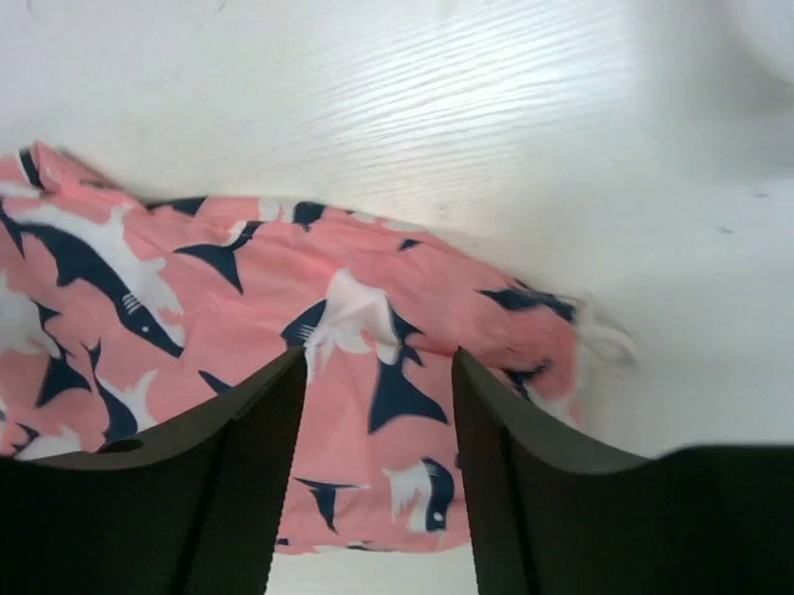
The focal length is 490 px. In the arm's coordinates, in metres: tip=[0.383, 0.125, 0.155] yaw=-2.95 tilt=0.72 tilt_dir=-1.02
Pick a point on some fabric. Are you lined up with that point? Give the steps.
Fabric: at (142, 309)
Where the gripper would land if lowered vertically: (448, 291)
Gap right in the image ≈ -0.194 m
Gap up in the image ≈ -0.023 m
Image right, in the arm's axes = (cos(yaw), sin(yaw)) = (cos(-2.95), sin(-2.95)) = (-0.982, -0.190)
Image up, in the arm's axes = (-sin(yaw), cos(yaw)) = (0.190, -0.982)
Move = gap right × image right + gap up × image up = -0.194 × (-0.982, -0.190) + (-0.023) × (0.190, -0.982) = (0.186, 0.059) m
Target = tip + move = (0.383, 0.125) + (0.186, 0.059) = (0.569, 0.184) m
Distance to move = √(0.186² + 0.059²) = 0.195 m
Lined up (within 0.02 m)? 0.195 ≥ 0.02, so no
